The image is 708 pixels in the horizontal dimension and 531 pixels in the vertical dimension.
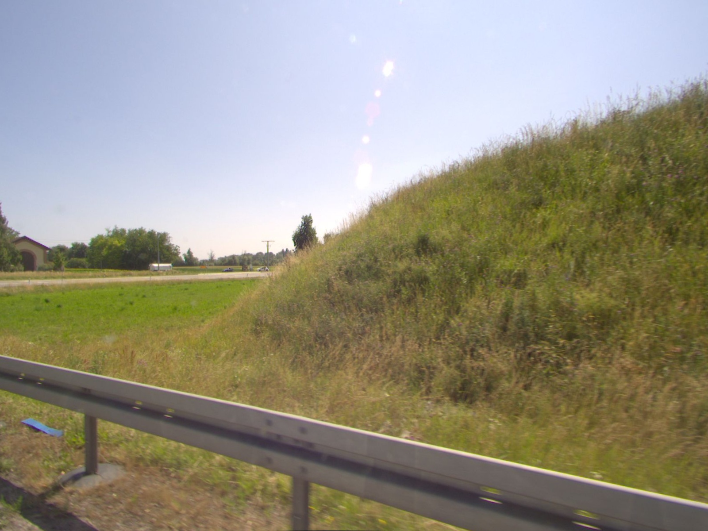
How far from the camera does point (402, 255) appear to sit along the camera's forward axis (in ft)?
38.5

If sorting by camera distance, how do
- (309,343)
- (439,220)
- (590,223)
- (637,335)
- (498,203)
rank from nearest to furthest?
(637,335), (590,223), (309,343), (498,203), (439,220)

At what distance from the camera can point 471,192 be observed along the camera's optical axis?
39.6ft

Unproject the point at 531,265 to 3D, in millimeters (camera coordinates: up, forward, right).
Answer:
(1, 8689, 3436)

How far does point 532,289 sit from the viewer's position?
7658 millimetres

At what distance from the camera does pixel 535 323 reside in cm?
730

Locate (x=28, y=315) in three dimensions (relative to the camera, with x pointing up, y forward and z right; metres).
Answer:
(-3.42, 29.78, -23.36)

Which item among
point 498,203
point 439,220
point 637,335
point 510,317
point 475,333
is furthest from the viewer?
point 439,220

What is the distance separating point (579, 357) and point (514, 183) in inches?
246

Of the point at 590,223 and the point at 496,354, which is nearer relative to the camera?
the point at 496,354

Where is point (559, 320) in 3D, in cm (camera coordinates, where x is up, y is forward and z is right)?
(-85, 718, 330)

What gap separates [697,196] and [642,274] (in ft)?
7.33

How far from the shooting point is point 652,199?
8.14 metres

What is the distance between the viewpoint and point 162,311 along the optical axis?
32629mm

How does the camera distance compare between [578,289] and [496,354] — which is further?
[578,289]

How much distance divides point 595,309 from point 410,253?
4819 millimetres

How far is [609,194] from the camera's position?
902 centimetres

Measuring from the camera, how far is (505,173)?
11940mm

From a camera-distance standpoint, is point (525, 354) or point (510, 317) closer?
point (525, 354)

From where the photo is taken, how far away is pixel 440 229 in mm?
10462

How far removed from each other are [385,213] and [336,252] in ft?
10.1

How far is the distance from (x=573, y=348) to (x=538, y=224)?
3.67 meters

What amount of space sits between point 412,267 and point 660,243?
4.71 meters
